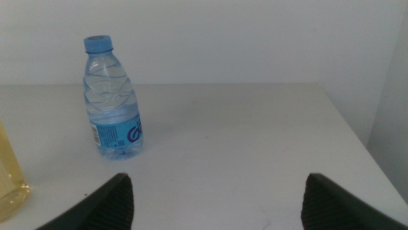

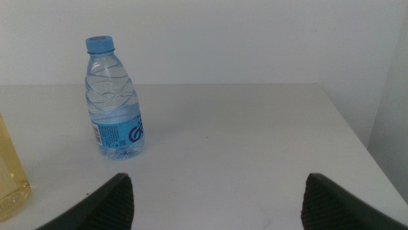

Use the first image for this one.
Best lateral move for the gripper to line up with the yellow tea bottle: left.
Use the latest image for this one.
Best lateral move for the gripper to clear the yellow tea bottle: right.
